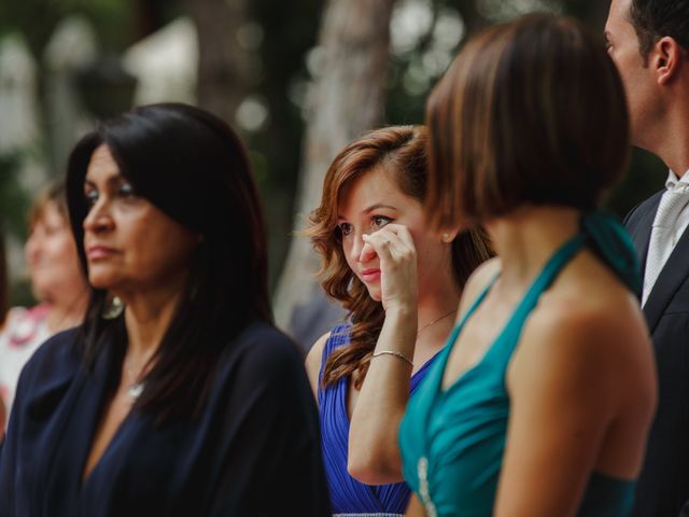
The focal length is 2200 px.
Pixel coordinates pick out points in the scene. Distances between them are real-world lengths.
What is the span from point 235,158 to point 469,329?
4.09 ft

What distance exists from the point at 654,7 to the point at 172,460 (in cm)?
196

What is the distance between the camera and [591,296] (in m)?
3.43

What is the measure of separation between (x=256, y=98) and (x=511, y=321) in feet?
86.7

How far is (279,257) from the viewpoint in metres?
29.1

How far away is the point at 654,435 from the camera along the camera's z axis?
5198 mm

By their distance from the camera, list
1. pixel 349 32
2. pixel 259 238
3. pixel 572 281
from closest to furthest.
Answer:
pixel 572 281, pixel 259 238, pixel 349 32

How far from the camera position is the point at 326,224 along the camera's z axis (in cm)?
592

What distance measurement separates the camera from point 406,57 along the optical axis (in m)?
26.6

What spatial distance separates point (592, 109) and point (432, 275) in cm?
242

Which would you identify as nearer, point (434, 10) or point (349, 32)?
point (349, 32)

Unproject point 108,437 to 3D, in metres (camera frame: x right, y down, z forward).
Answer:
(-0.52, 0.39, 4.83)

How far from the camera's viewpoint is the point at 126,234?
4884 millimetres

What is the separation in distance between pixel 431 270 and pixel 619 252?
226 cm

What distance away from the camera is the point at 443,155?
3700mm

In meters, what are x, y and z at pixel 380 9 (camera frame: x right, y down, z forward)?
(0.28, -1.90, 16.79)

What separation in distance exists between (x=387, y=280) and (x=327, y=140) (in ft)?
37.9

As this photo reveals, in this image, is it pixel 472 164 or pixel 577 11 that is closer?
pixel 472 164

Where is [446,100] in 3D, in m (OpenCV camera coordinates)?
(0.17, -0.26, 3.69)

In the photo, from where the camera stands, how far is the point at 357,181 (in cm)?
585

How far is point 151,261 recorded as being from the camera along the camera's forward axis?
492 cm

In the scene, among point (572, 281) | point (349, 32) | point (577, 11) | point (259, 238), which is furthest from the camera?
point (577, 11)
